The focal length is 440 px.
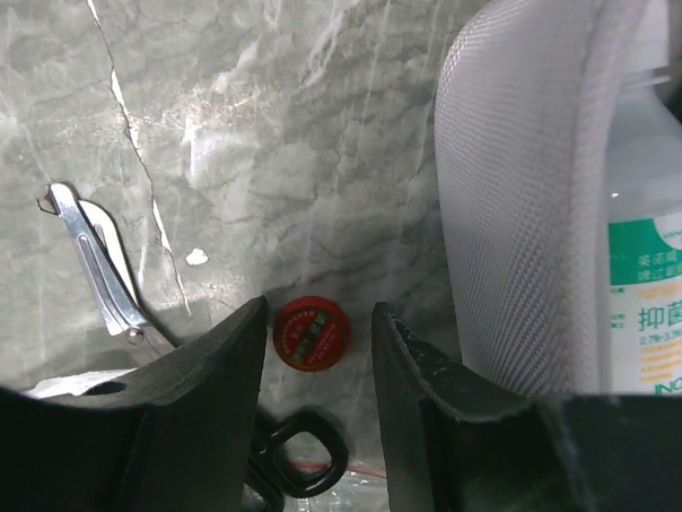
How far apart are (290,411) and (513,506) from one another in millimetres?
134

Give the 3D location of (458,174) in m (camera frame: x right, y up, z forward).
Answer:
(0.030, 0.021, 0.113)

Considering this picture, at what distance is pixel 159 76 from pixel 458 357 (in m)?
0.14

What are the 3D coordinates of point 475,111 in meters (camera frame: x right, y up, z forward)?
(0.030, 0.032, 0.097)

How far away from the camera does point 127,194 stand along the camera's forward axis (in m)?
0.14

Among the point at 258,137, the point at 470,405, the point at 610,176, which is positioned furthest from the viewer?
the point at 258,137

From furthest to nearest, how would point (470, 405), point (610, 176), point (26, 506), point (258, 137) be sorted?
1. point (258, 137)
2. point (610, 176)
3. point (470, 405)
4. point (26, 506)

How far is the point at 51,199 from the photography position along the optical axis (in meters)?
0.14

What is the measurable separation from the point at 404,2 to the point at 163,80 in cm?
7.5

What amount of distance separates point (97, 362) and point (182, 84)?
102 mm

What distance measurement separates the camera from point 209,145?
0.14 m

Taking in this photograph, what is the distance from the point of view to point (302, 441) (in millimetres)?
168

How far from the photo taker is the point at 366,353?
0.518 feet

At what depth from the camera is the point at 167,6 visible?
12.6 centimetres

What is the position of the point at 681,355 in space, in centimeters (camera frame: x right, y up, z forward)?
(7.9, -2.3, 10.2)

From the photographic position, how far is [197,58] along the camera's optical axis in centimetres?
13.0

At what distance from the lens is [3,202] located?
0.465 ft

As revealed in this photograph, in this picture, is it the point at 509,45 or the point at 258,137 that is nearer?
the point at 509,45

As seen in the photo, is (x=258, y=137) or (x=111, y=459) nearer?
(x=111, y=459)

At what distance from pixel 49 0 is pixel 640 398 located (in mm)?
165

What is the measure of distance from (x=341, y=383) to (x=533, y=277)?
10.3 cm

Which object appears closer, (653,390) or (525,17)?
(525,17)

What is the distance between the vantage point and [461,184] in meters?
0.11
